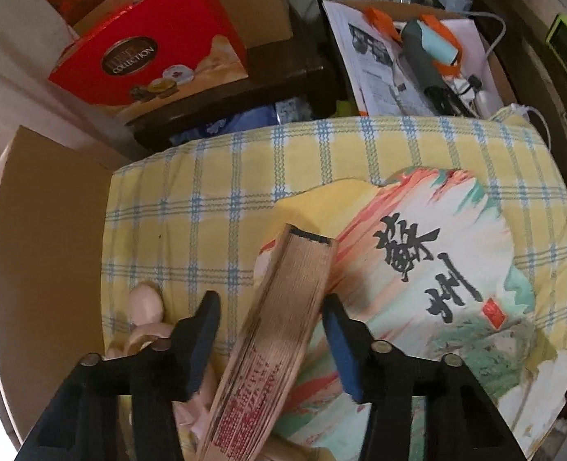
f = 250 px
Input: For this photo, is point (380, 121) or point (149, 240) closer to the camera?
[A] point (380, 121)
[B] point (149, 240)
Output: [A] point (380, 121)
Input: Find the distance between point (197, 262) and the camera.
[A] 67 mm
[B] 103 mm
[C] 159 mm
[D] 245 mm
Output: [C] 159 mm
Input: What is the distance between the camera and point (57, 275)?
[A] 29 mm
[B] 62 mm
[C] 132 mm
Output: [C] 132 mm
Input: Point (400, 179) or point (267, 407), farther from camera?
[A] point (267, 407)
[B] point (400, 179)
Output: [B] point (400, 179)
